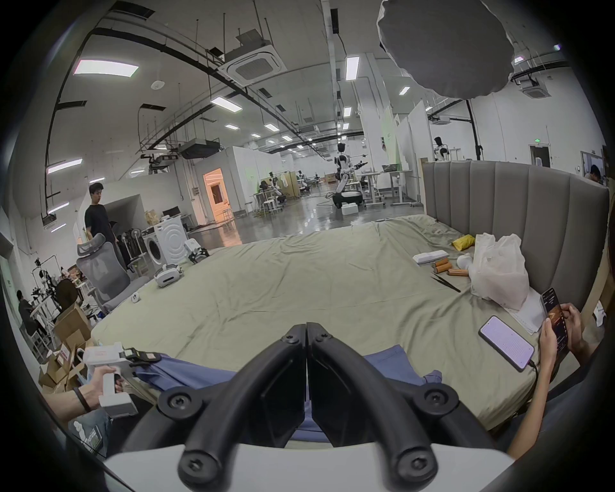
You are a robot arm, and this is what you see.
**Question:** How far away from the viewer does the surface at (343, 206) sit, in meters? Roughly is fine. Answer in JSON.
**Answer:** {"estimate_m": 3.64}

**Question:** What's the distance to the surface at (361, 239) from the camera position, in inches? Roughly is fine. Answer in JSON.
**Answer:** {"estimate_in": 36}

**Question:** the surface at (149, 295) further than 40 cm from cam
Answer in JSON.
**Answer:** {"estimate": true}

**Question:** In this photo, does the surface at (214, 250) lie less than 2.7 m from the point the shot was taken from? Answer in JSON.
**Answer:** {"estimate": true}

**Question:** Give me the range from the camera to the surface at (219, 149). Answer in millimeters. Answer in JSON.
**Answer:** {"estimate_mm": 6492}

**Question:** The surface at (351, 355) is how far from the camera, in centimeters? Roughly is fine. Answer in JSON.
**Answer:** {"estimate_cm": 7}

